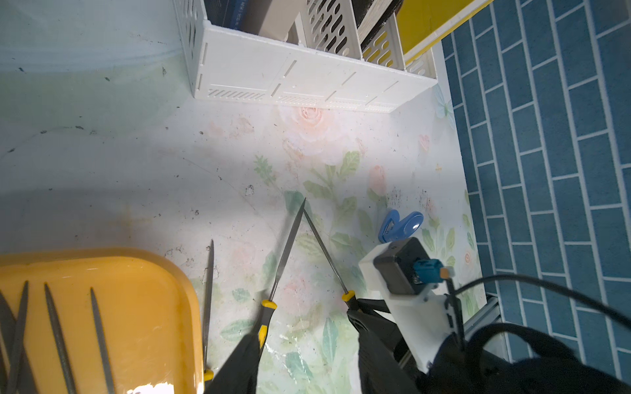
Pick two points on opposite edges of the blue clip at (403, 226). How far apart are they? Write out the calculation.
Real span ≈ 5.4 cm
Edges: (381, 225), (417, 228)
Span in pixels = √((417 − 381)² + (228 − 225)²) = 36 px
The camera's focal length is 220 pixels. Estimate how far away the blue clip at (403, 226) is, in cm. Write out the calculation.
Depth = focal length × real span ÷ span in pixels = 220 × 5.4 ÷ 36 = 33.0 cm
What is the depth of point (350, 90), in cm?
29.5
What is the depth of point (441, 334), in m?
0.182
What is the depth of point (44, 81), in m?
0.178
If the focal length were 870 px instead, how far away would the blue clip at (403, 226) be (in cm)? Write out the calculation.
Depth = focal length × real span ÷ span in pixels = 870 × 5.4 ÷ 36 = 130.5 cm
